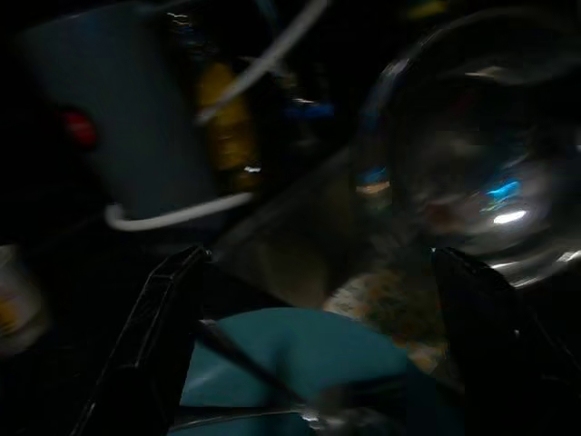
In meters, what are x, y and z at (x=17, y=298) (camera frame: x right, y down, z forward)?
(-0.248, 0.075, 0.326)

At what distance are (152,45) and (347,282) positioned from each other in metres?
0.384

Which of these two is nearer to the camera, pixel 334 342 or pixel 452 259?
pixel 452 259

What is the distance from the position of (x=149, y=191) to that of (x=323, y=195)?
231 millimetres

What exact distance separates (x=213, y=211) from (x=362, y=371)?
0.776ft

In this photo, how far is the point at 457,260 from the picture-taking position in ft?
0.320

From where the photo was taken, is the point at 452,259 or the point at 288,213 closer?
the point at 452,259

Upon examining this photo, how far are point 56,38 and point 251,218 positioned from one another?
0.258m

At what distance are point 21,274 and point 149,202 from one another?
0.433ft

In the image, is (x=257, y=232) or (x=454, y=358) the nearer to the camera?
(x=454, y=358)

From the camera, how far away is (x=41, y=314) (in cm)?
34.3

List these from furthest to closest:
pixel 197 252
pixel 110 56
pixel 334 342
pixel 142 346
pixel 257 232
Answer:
1. pixel 257 232
2. pixel 110 56
3. pixel 334 342
4. pixel 197 252
5. pixel 142 346

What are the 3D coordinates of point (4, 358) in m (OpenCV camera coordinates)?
(-0.252, 0.125, 0.317)

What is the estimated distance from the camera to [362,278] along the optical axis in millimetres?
549

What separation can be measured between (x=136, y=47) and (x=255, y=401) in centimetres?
30.5

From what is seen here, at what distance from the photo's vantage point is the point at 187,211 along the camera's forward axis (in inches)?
14.92

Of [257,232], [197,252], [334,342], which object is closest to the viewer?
[197,252]

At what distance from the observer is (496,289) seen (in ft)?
0.263

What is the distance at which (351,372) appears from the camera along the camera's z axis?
20.4 centimetres

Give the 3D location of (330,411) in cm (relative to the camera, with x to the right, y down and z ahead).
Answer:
(1.8, 10.1, 18.9)

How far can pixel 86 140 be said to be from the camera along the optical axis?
35.3 centimetres

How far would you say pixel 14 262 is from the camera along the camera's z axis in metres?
0.340

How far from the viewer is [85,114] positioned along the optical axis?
0.336 meters
